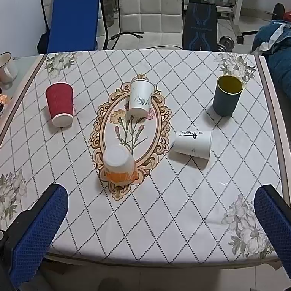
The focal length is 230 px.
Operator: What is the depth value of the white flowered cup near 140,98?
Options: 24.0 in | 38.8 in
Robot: 24.0 in
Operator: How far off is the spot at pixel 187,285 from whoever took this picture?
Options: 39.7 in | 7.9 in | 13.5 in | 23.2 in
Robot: 39.7 in
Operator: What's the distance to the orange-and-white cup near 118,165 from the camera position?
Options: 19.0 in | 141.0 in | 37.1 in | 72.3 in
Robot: 19.0 in
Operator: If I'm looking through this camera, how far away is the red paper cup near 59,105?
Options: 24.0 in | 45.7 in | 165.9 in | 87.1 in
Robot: 24.0 in
